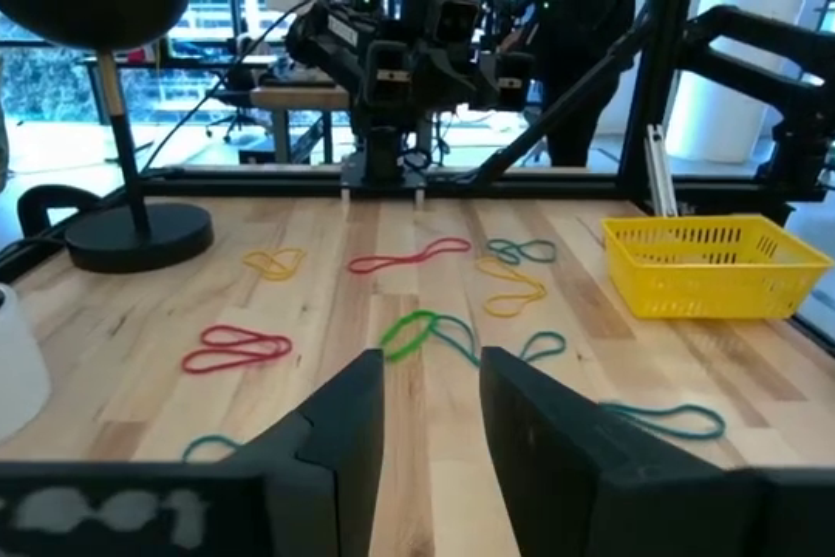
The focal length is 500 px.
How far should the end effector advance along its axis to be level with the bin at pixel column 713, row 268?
~28 centimeters
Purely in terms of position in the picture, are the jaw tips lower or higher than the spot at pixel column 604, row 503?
Higher
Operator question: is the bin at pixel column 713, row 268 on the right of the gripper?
Yes
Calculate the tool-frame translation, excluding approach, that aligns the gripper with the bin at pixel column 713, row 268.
Right: 25 centimeters and down: 7 centimeters
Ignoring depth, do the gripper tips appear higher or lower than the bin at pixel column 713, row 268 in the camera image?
Lower
